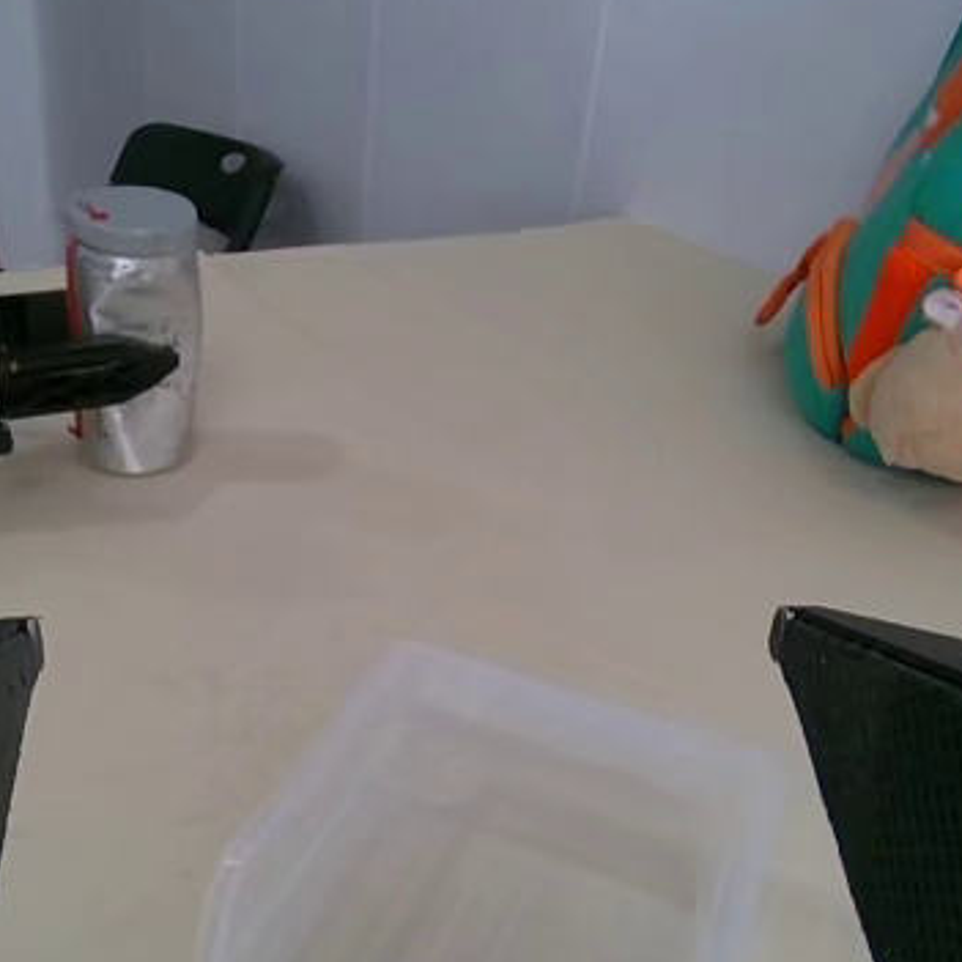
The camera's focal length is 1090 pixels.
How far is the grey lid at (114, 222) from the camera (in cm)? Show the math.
Actual size ≈ 5.1 cm
Edge pixels: (67, 222), (195, 222)
Apparent size = 195 - 67 = 128 px
Depth = focal length × actual size / apparent size = 1090 × 5.1 / 128 = 43.4 cm
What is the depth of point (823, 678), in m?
0.10
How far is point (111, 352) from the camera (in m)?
0.43
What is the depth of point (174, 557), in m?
0.42
